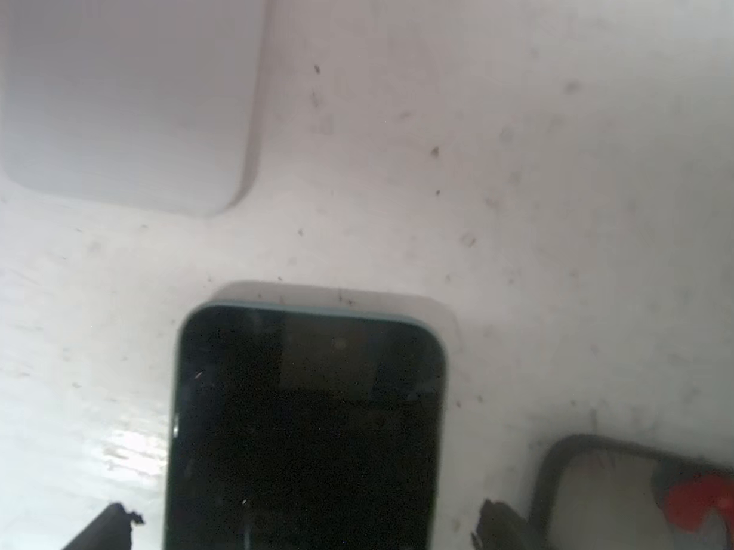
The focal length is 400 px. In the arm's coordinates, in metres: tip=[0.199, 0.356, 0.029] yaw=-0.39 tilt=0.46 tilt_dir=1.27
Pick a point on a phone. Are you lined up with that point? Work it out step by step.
Phone: at (308, 395)
Spot straight below the gripper: (307, 494)
Error right in the image ~ 0.001 m
Error up in the image ~ 0.025 m
Image right, in the arm's axes = (cos(yaw), sin(yaw)) = (cos(-0.39), sin(-0.39)) = (0.925, -0.380)
Image up, in the arm's axes = (-sin(yaw), cos(yaw)) = (0.380, 0.925)
Move = error right * image right + error up * image up = 0.001 * (0.925, -0.380) + 0.025 * (0.380, 0.925) = (0.010, 0.023) m
Target = tip + move = (0.199, 0.356) + (0.010, 0.023) = (0.209, 0.379) m
Distance to move = sqrt(0.010**2 + 0.023**2) = 0.025 m
Lined up (within 0.02 m)? 0.025 >= 0.02, so no
